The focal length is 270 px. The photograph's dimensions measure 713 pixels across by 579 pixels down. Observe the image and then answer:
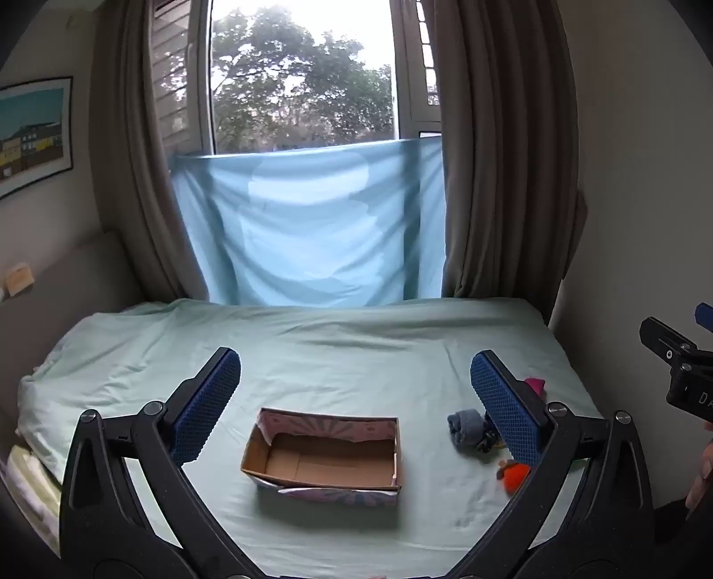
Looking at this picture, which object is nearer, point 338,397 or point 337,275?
point 338,397

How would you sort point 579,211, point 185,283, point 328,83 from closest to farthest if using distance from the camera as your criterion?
point 579,211, point 328,83, point 185,283

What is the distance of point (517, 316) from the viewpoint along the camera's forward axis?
99.6 cm

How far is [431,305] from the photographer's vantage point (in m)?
1.086

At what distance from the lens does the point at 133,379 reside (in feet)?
2.526

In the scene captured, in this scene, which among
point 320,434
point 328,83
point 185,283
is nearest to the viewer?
point 320,434

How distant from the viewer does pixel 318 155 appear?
3.462ft

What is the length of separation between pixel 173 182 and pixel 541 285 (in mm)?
1830

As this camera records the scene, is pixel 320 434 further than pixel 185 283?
No

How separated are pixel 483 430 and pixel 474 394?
223 millimetres

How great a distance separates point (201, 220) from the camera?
1.205m

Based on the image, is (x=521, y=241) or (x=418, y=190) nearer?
(x=521, y=241)

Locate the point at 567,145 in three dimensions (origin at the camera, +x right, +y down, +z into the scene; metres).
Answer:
(0.739, -0.463, 0.657)

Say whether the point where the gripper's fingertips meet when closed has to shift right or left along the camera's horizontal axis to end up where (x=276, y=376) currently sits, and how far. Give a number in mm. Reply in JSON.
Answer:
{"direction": "left", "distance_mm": 276}

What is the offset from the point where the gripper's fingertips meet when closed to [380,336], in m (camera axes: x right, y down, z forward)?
(0.089, 0.182, 0.868)

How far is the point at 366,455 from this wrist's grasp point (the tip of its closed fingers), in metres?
0.578

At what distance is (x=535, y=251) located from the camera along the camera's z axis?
0.907 metres

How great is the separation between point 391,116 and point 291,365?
1.076 m

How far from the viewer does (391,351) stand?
0.950 meters

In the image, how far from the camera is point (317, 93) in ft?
3.265

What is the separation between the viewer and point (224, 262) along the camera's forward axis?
129.5 cm

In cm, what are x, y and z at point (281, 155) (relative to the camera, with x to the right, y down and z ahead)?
(-32.7, -53.4, 107.1)

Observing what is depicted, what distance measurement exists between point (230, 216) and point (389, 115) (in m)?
0.865

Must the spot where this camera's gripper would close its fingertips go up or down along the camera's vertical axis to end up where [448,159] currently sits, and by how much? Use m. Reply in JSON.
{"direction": "up", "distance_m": 0.429}

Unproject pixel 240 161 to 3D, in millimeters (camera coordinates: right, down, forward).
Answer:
(-535, -534, 1094)

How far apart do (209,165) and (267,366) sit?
96.2cm

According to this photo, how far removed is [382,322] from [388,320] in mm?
26
